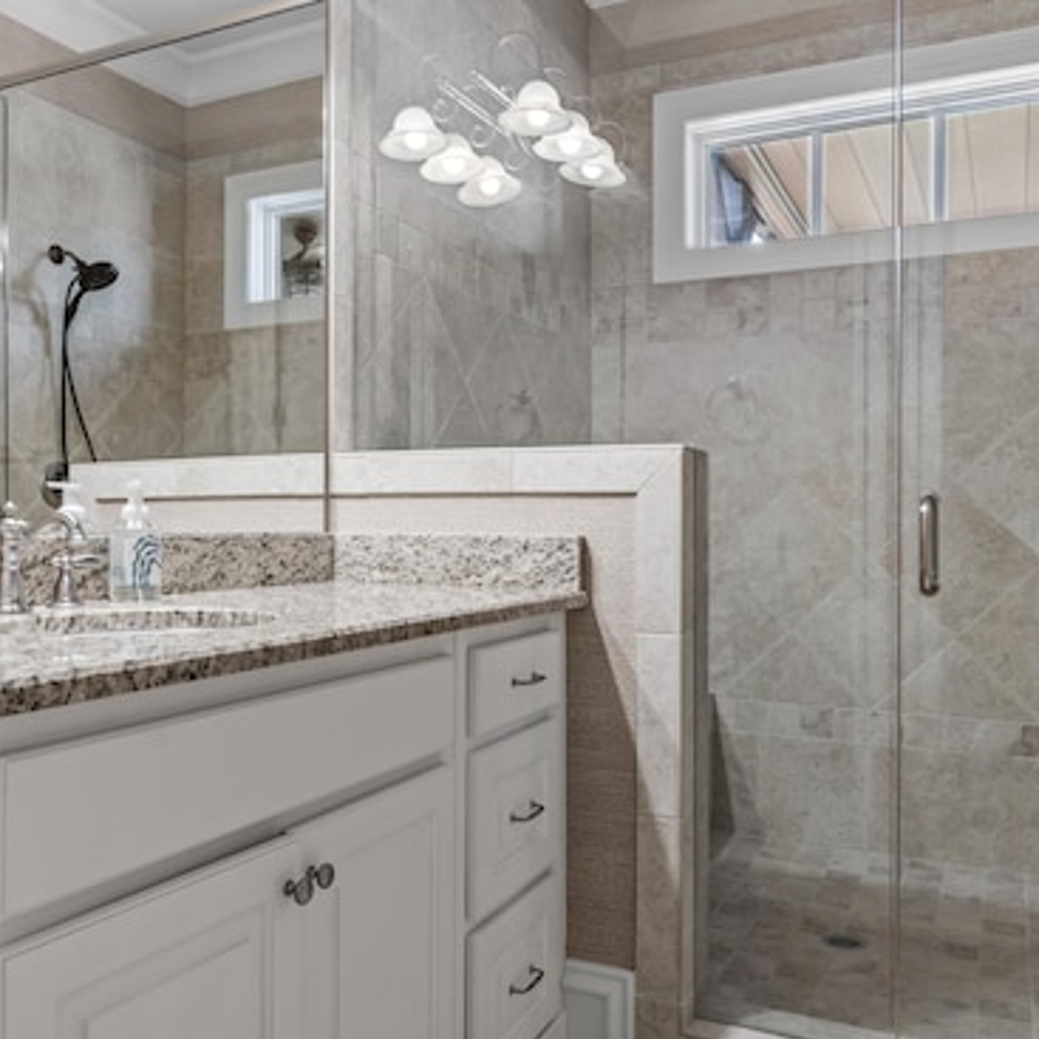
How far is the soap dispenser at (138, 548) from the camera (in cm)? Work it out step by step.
Endpoints: (136, 480), (136, 602)
True size ≈ 19.1 cm
Apparent size = 602 - 480 = 122 px
Focal length ≈ 1110 px
Depth = focal length · true size / apparent size = 1110 · 19.1 / 122 = 173.8 cm
